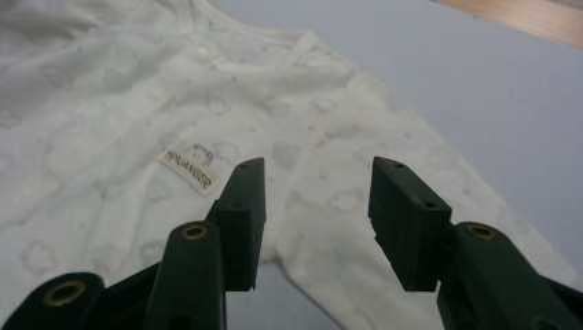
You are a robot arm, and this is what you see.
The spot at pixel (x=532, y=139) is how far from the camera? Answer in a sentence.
In camera coordinates, the spot at pixel (x=532, y=139) has a depth of 6.9 in.

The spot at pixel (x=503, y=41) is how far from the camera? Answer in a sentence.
In camera coordinates, the spot at pixel (x=503, y=41) has a depth of 8.8 in.

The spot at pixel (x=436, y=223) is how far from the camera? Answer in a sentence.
In camera coordinates, the spot at pixel (x=436, y=223) has a depth of 2.8 in.

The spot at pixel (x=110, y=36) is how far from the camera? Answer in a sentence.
In camera coordinates, the spot at pixel (x=110, y=36) has a depth of 9.4 in.

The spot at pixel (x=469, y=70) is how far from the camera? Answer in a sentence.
In camera coordinates, the spot at pixel (x=469, y=70) has a depth of 8.2 in.

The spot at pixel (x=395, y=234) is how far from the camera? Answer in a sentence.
In camera coordinates, the spot at pixel (x=395, y=234) has a depth of 3.3 in.

